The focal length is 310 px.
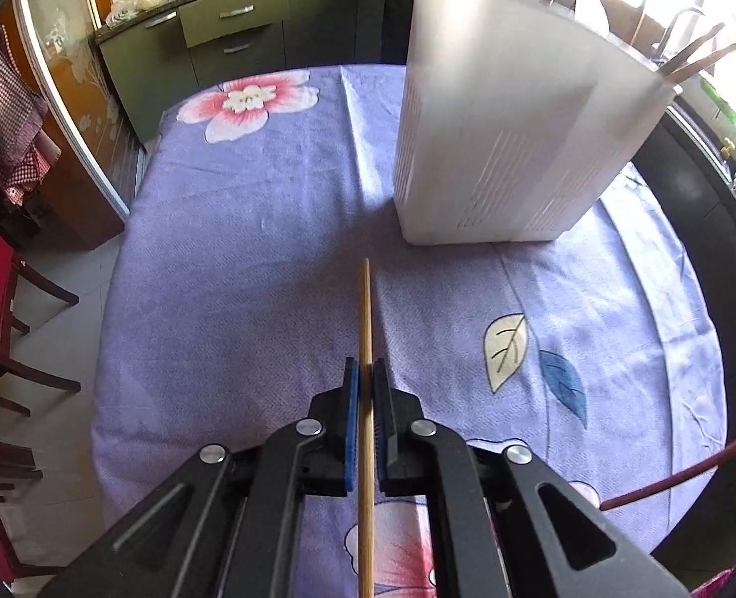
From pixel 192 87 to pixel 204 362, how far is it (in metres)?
1.601

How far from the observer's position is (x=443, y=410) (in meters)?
0.153

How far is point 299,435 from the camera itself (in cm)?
7.5

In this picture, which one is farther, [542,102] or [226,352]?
[226,352]

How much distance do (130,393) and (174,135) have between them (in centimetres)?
25.8

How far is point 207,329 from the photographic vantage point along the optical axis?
0.162m

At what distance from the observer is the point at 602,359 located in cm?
16.9

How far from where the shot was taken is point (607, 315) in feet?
0.598

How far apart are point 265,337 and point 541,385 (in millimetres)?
165

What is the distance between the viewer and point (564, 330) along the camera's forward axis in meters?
0.176

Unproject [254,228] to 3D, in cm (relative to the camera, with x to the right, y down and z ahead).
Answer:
(-7.6, -4.7, 19.3)

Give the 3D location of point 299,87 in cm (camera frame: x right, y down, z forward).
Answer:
(-7.6, -23.7, 27.9)

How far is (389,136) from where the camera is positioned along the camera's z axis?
0.792 ft

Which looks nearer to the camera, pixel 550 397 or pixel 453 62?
pixel 453 62

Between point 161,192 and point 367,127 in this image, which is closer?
point 161,192

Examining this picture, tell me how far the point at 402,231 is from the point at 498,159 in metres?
0.080

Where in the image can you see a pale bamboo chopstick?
(365, 316)

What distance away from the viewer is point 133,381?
143 mm
